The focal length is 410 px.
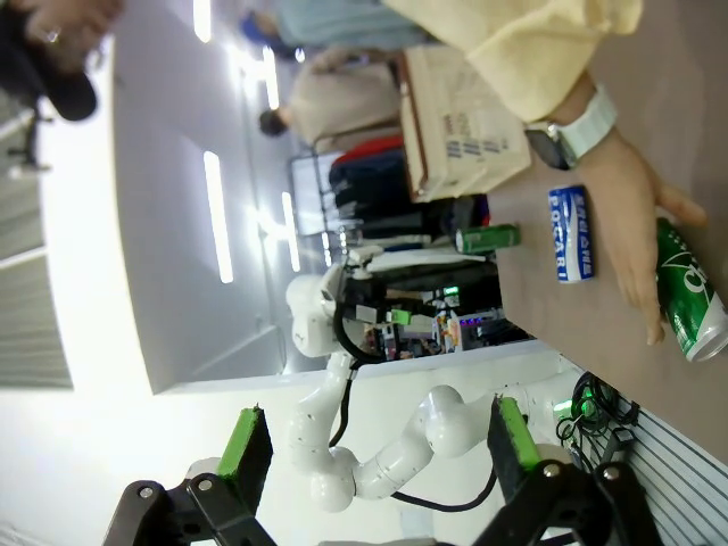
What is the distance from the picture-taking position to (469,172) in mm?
744

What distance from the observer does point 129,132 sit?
2.02 m

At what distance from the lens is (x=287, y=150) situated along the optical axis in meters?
4.87

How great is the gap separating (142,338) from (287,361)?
2136 millimetres

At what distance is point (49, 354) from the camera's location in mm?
1870

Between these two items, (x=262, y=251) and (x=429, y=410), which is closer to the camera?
(x=429, y=410)

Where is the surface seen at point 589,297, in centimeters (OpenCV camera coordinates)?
(33.3, 2.9, 55.3)

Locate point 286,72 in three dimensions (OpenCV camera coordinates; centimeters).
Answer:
(-118.1, -305.5, 555.4)

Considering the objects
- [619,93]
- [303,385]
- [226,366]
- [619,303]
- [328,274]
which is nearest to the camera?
[619,93]

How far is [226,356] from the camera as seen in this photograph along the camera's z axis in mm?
2712

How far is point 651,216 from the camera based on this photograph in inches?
10.18

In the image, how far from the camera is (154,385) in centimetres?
182.1

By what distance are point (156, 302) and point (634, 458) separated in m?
2.17

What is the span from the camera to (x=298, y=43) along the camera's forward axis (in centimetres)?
204.5

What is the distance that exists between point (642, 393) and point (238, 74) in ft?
16.24

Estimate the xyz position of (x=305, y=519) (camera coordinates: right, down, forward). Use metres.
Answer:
(-0.269, 1.077, 1.620)

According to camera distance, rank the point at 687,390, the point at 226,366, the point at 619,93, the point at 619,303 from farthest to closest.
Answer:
the point at 226,366 > the point at 619,303 > the point at 619,93 > the point at 687,390

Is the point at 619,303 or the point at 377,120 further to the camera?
the point at 377,120

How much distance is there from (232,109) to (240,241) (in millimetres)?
1500

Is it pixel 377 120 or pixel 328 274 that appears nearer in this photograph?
pixel 328 274

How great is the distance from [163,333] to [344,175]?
1265 millimetres

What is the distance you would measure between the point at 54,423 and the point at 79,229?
1.19 meters

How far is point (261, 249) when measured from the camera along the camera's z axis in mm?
3940
